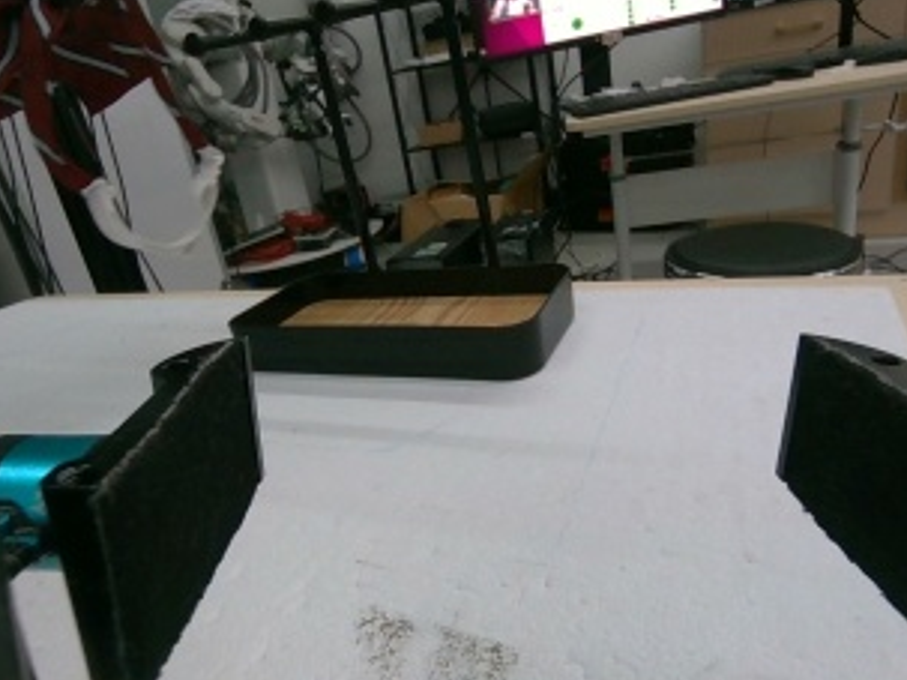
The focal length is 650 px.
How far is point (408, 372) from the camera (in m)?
0.35
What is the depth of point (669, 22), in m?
1.58
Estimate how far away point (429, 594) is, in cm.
20.5
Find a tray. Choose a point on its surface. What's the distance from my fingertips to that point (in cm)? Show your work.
Where the fingertips would meet: pixel (502, 384), depth ~ 11.2 cm
Tray: pixel (468, 340), depth ~ 33.0 cm
Forward = object depth - fingertip depth = 33.0 - 11.2 = 21.8 cm
Right of the fingertips ~ 0.0 cm
Down from the fingertips ~ -1.0 cm
Straight-line distance = sqrt(forward**2 + right**2 + down**2) = sqrt(21.8**2 + 0.0**2 + (-1.0)**2) = 21.8 cm
